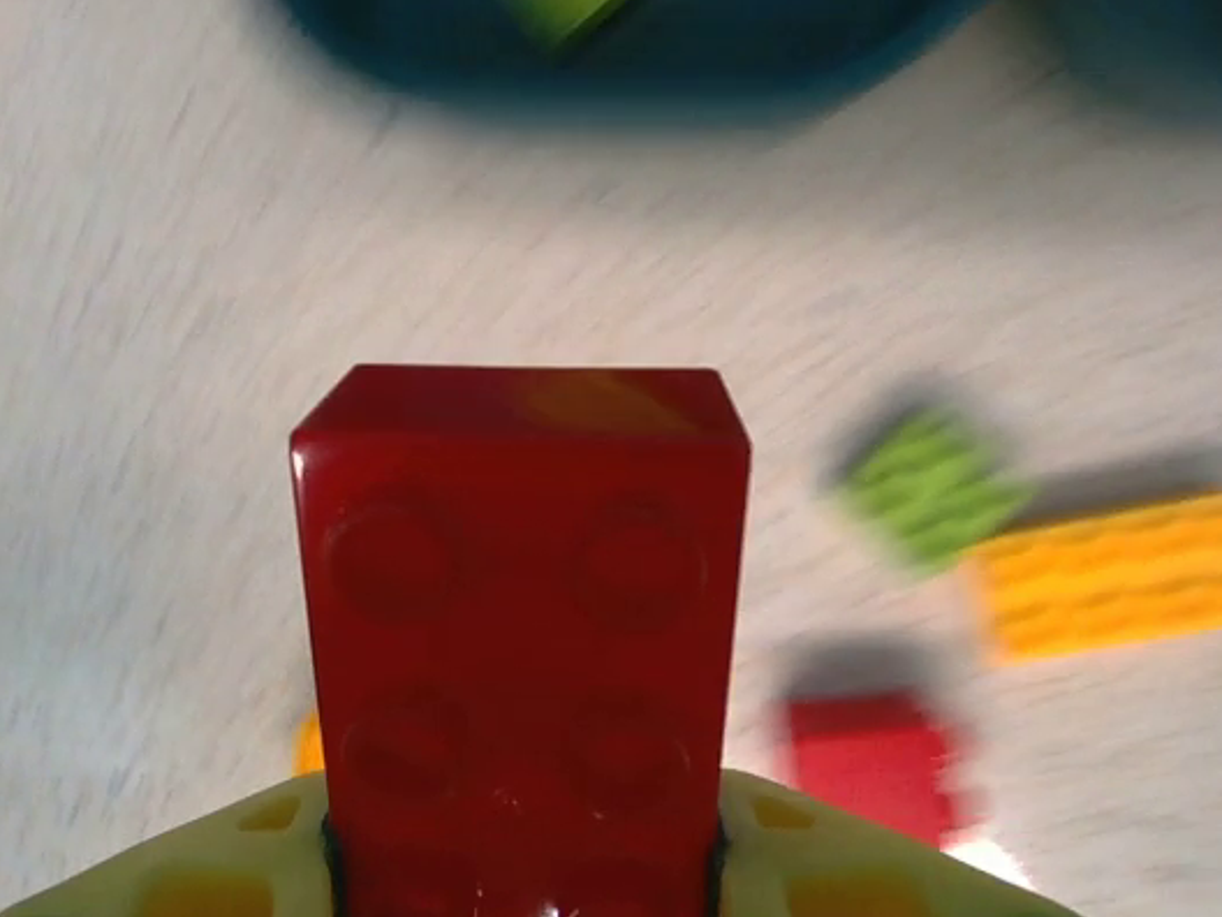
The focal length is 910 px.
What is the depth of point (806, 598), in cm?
24.8
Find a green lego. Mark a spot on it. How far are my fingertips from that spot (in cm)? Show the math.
Where the fingertips would meet: at (530, 827), depth ≈ 9.3 cm
Green lego: at (926, 487), depth ≈ 22.1 cm
Forward = object depth − fingertip depth = 22.1 − 9.3 = 12.8 cm
Right of the fingertips ≈ 9.9 cm
Down from the fingertips ≈ -3.6 cm
Straight-line distance = √(forward² + right² + down²) = √(12.8² + 9.9² + (-3.6)²) = 16.6 cm
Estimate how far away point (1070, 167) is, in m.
0.23
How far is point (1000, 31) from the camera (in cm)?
22.6
